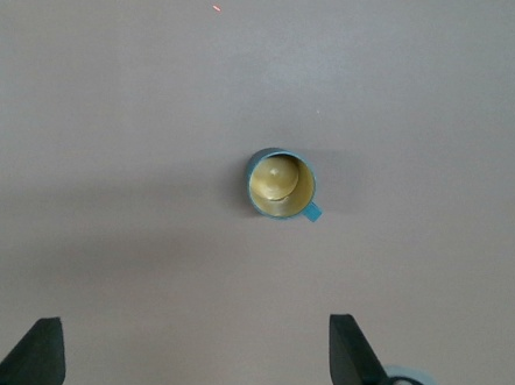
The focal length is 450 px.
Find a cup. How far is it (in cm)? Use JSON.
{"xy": [282, 180], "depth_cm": 62.9}
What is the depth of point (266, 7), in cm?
60.7
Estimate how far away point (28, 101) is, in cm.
62.2
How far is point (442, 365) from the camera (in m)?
0.66
